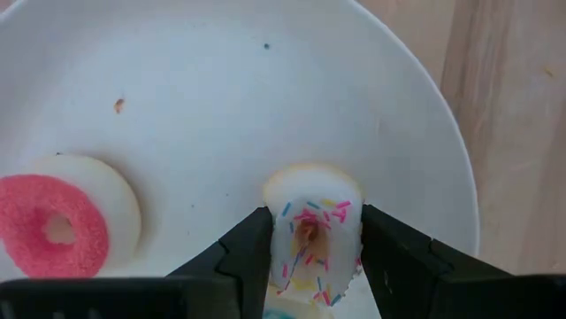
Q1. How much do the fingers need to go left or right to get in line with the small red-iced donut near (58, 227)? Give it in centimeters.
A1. 9.4 cm to the left

